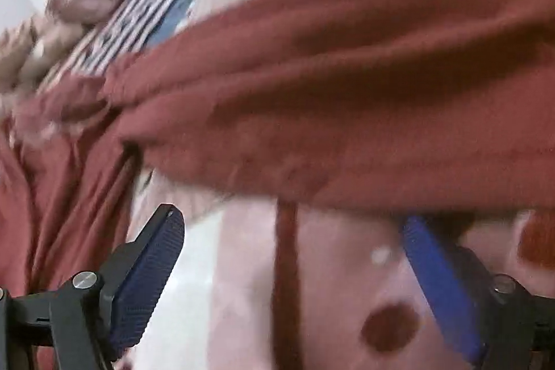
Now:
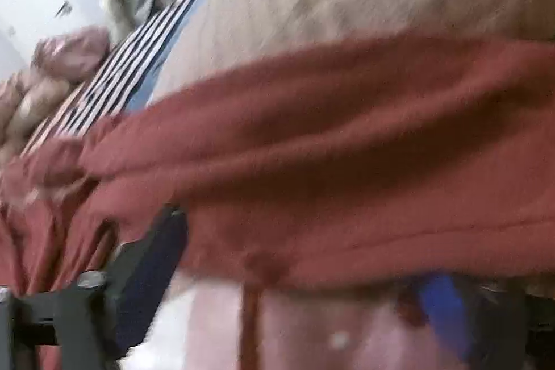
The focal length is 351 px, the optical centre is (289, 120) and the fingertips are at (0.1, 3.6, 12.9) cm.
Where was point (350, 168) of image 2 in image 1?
[396, 81]
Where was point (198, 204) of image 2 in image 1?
[239, 116]
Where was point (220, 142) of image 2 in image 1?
[268, 52]
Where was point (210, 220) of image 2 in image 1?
[251, 131]
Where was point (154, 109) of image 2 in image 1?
[195, 29]
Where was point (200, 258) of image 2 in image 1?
[236, 173]
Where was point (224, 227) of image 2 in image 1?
[265, 138]
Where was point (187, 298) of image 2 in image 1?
[217, 216]
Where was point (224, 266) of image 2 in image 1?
[262, 178]
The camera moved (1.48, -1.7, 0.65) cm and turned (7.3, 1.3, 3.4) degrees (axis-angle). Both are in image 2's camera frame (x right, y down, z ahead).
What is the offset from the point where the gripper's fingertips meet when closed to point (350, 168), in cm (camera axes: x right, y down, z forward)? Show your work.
Same point in image 1: (396, 81)
Lens distortion: small
Corrected for the turn = (396, 81) rotated by (-7.3, -1.3, -3.4) degrees = (385, 120)
Parallax in y = 120 - 168 = -48 px
Pixels from centre = 120 - 120 = 0 px
Depth = (focal length * move down - pixels from centre * move ahead) / parallax = (351 * (-1.7) - 0 * 0.65) / (-48) = (-596.7 - 0) / (-48) = -596.7 / (-48) = 12.4 cm
Right of the camera = (x - centre x) * depth / focal length = (350 - 289) * 12.4 / 351 = 2.2 cm
Down from the camera = (y - centre y) * depth / focal length = (168 - 120) * 12.4 / 351 = 1.7 cm
Offset = (right, down, depth) - fingertips = (2.2, 1.7, 12.4) - (0.1, 3.6, 12.9) = (2.1, -1.9, -0.5) cm
Between the fingers? no
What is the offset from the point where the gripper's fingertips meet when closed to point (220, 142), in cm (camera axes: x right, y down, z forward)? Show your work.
Same point in image 1: (268, 52)
Lens distortion: small
Corrected for the turn = (268, 52) rotated by (-7.3, -1.3, -3.4) degrees = (258, 99)
Parallax in y = 99 - 142 = -43 px
Pixels from centre = 99 - 120 = -21 px
Depth = (focal length * move down - pixels from centre * move ahead) / parallax = (351 * (-1.7) - (-21) * 0.65) / (-43) = (-596.7 - (-13.65)) / (-43) = -583.05 / (-43) = 13.6 cm
Right of the camera = (x - centre x) * depth / focal length = (220 - 289) * 13.6 / 351 = -2.7 cm
Down from the camera = (y - centre y) * depth / focal length = (142 - 120) * 13.6 / 351 = 0.9 cm
Offset = (right, down, depth) - fingertips = (-2.7, 0.9, 13.6) - (0.1, 3.6, 12.9) = (-2.8, -2.7, 0.7) cm
Between the fingers? no
